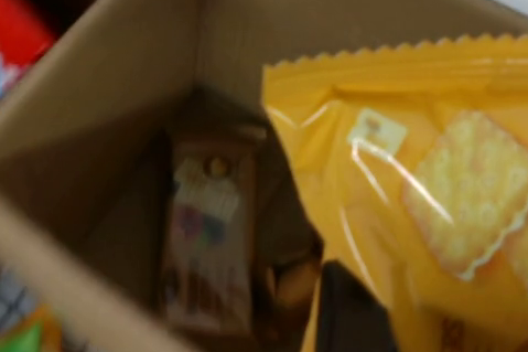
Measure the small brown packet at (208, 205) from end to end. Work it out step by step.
Actual size ≈ 12.2 cm
Edge pixels: (205, 341), (210, 133)
Apparent size = √((210 − 205)² + (341 − 133)²) = 208 px
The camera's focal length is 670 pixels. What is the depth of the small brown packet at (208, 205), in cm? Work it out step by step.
Distance from the camera = focal length × actual size ÷ apparent size = 670 × 12.2 ÷ 208 = 39.3 cm
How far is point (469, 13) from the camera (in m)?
0.272
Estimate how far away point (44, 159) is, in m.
0.276
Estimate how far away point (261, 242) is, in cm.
39.2
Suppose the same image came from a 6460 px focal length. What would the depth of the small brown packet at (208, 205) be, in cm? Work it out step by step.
Distance from the camera = focal length × actual size ÷ apparent size = 6460 × 12.2 ÷ 208 = 378.9 cm
